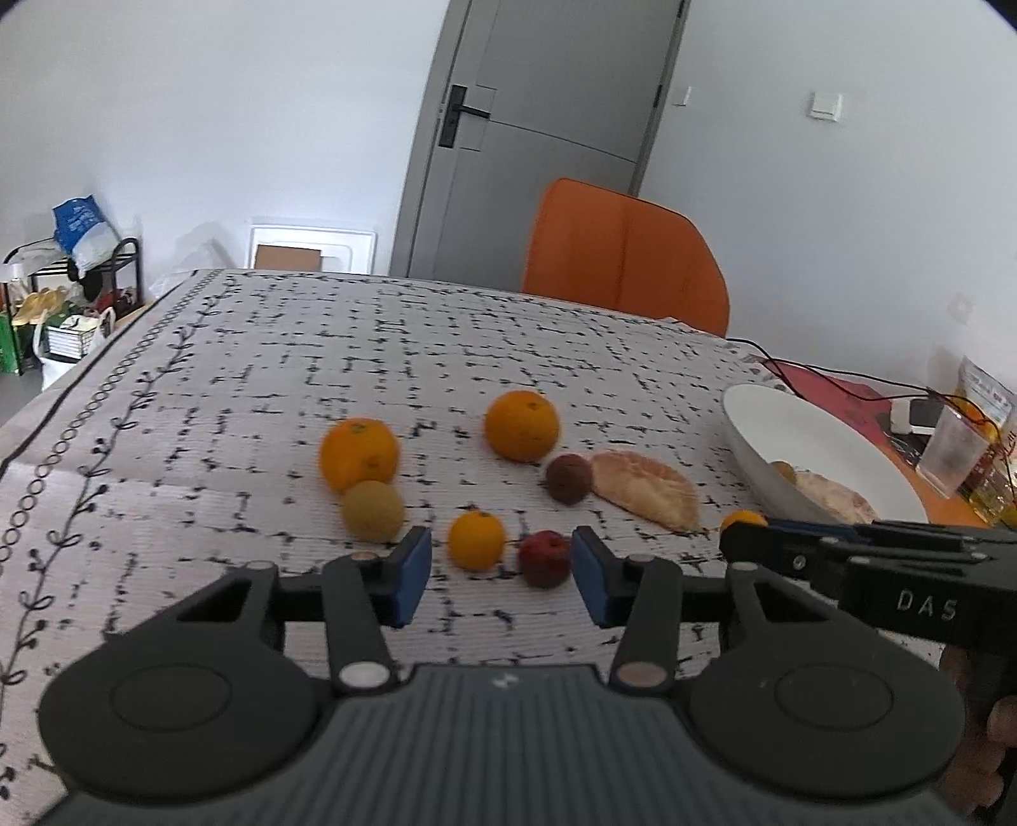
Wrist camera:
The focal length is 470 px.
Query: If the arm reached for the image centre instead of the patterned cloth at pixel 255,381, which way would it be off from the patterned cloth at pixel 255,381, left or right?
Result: right
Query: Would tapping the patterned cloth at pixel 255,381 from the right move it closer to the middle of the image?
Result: no
